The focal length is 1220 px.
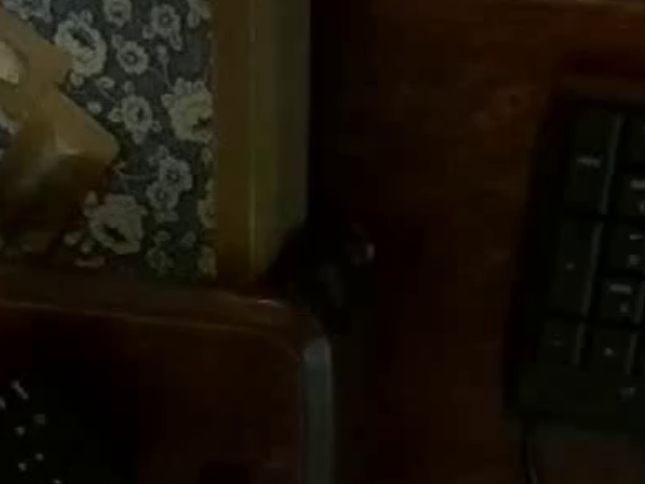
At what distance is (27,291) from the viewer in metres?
0.394

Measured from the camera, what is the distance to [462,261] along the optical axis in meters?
0.478

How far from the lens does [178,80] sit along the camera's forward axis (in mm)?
452

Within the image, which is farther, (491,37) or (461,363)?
(461,363)

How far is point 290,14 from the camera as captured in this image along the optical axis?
16.63 inches

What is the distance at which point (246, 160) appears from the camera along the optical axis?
1.299ft

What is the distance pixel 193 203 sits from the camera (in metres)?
0.466

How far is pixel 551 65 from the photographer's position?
0.444 metres

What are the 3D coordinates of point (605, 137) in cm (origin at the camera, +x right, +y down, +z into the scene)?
(9.7, -3.5, 41.8)

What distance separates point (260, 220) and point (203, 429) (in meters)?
0.072

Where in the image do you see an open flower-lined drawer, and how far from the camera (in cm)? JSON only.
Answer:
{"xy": [258, 15], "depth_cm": 38.7}

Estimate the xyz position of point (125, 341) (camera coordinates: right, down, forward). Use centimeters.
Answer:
(-6.3, 3.2, 38.9)

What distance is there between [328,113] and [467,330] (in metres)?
0.102

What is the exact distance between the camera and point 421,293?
0.486 metres

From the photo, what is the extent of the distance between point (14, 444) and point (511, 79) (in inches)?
8.56

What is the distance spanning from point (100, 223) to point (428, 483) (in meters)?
0.175

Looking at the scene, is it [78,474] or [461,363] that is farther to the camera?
[461,363]
